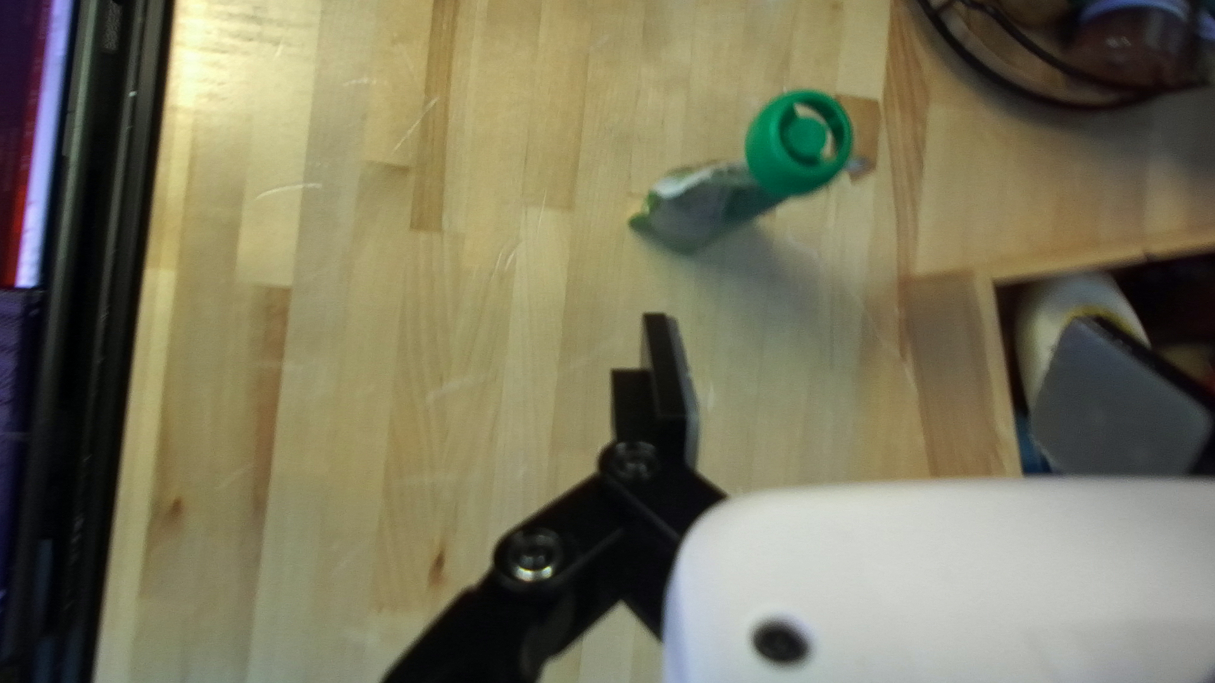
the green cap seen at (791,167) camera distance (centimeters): 21
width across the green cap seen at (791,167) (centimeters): 3
